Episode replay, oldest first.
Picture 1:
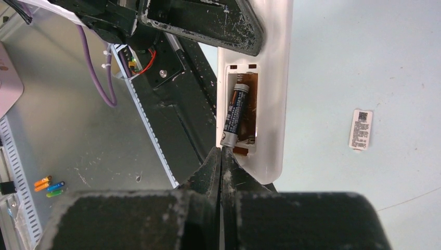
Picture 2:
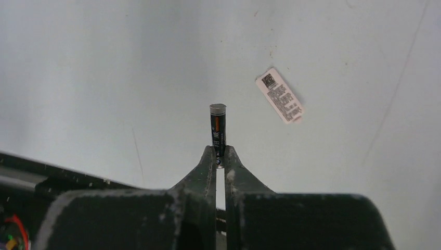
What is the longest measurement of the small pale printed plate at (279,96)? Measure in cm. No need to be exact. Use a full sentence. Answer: Physically, the small pale printed plate at (279,96) is about 6cm in length.
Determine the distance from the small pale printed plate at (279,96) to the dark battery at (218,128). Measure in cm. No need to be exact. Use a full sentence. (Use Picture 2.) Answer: The Euclidean distance from the small pale printed plate at (279,96) to the dark battery at (218,128) measures 12cm.
